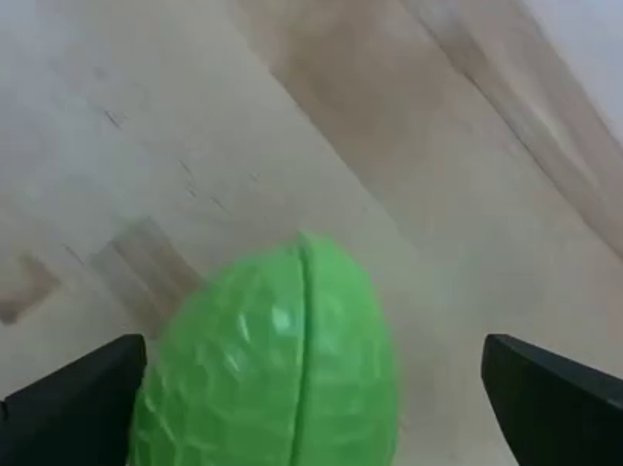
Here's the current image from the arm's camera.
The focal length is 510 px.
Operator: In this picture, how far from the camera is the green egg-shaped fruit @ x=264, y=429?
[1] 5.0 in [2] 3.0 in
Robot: [2] 3.0 in
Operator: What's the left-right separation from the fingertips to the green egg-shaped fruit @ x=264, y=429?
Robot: left by 0.5 in
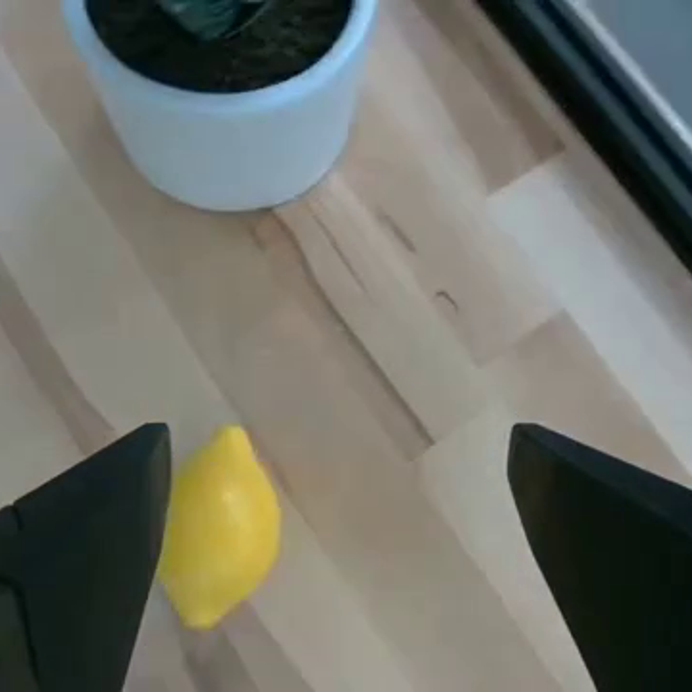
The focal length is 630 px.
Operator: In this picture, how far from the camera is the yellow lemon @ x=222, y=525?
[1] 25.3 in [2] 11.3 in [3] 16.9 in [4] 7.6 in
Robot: [4] 7.6 in
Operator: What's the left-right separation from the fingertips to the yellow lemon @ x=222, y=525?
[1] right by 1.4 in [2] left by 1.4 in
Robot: [2] left by 1.4 in
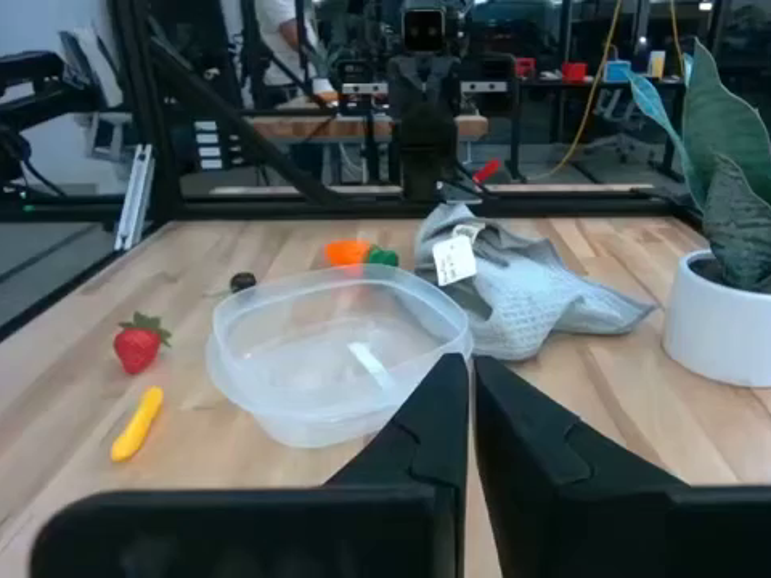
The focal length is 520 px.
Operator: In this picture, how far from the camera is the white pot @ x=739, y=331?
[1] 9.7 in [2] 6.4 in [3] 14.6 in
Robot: [3] 14.6 in
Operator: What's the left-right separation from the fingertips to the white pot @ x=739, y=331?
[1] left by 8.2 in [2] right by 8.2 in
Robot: [2] right by 8.2 in
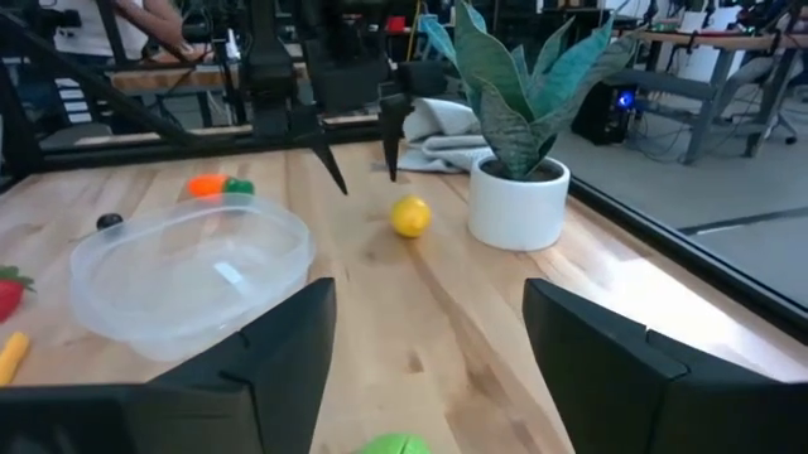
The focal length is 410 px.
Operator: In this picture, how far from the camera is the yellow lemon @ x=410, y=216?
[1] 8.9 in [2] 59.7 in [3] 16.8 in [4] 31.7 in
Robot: [3] 16.8 in
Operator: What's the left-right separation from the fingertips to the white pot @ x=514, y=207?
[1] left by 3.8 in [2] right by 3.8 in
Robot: [2] right by 3.8 in
